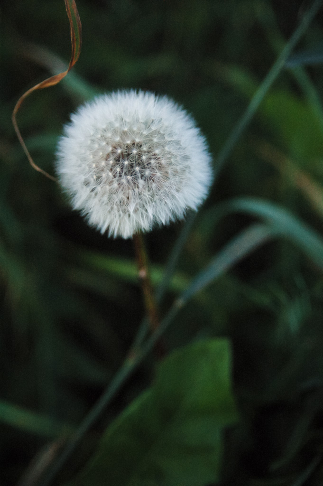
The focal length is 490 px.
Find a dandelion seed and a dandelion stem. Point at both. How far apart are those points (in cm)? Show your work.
Dandelion seed: pixel (133, 162), depth ~ 12.5 cm
Dandelion stem: pixel (147, 288), depth ~ 14.2 cm
Offset in the image plane ~ 3.4 cm
Depth offset = 14.2 - 12.5 = 1.7 cm
Distance = sqrt(offset in the image plane**2 + depth offset**2) = sqrt(3.4**2 + 1.7**2) = 3.8 cm
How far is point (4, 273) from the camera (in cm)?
21.1
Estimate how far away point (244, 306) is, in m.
0.20
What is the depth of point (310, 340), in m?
0.17
